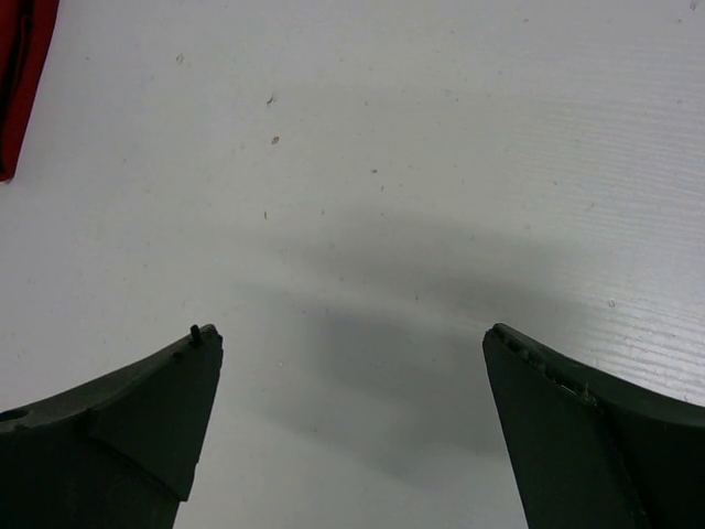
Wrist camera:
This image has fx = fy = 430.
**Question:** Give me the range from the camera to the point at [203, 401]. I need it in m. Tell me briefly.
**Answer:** Approximately 0.130m.

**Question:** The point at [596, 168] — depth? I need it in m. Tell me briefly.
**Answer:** 0.199m or so.

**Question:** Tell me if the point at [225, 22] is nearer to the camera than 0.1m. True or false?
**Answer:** false

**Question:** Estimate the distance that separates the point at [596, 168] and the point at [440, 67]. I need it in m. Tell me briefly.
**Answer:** Around 0.096m, point to point.

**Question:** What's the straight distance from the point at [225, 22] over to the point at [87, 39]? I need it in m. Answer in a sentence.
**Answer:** That's roughly 0.137m.

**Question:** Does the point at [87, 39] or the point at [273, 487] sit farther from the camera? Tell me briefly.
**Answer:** Looks like the point at [87, 39].

